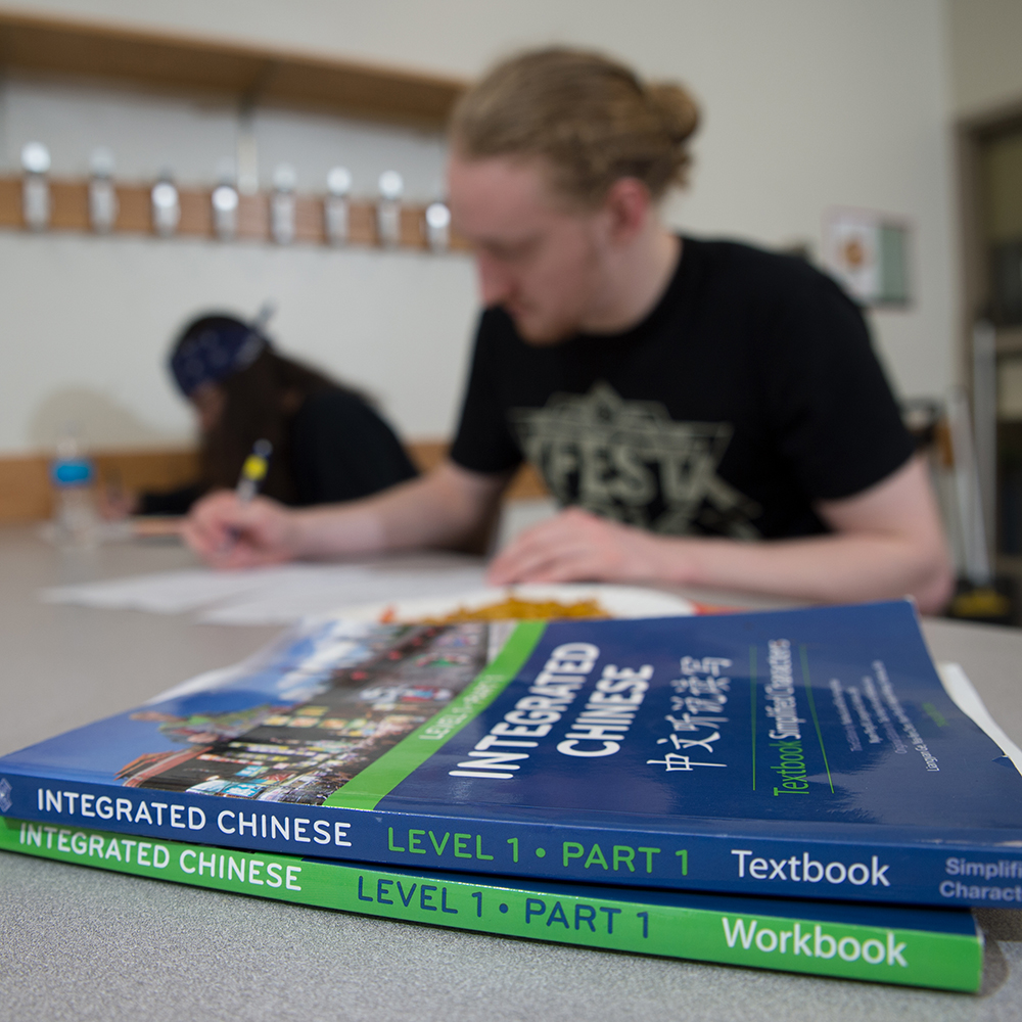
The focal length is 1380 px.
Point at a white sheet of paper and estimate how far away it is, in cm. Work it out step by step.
Position in the image: (267, 589)
Edge pixels: (43, 598), (481, 579)
Span in pixels = sqrt((481 - 43)^2 + (598 - 579)^2) = 438 px
Real span ≈ 32.5 cm
Depth = focal length * real span / span in pixels = 1380 * 32.5 / 438 = 102.4 cm
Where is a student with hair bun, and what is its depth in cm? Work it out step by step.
Position in the image: (641, 375)
Edge pixels: (452, 212), (942, 600)
Span in pixels = sqrt((942 - 452)^2 + (600 - 212)^2) = 625 px
Real span ≈ 50.5 cm
Depth = focal length * real span / span in pixels = 1380 * 50.5 / 625 = 111.5 cm
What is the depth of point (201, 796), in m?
0.592
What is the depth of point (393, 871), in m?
0.580
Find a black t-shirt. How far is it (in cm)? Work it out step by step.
Position in the image: (697, 402)
Edge pixels: (464, 418), (889, 389)
Span in pixels = sqrt((889 - 464)^2 + (418 - 389)^2) = 426 px
Real span ≈ 35.4 cm
Depth = focal length * real span / span in pixels = 1380 * 35.4 / 426 = 114.7 cm
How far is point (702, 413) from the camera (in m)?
1.132
